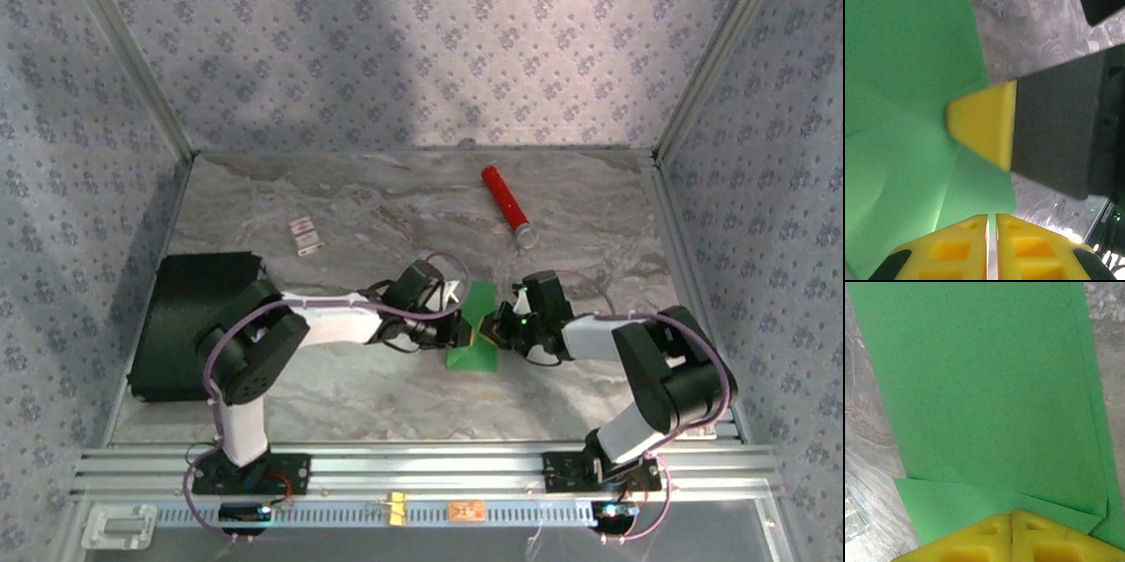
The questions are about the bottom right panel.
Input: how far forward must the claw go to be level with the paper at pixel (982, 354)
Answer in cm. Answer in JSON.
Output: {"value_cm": 1.6}
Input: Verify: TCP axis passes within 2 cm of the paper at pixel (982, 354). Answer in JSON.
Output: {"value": false}
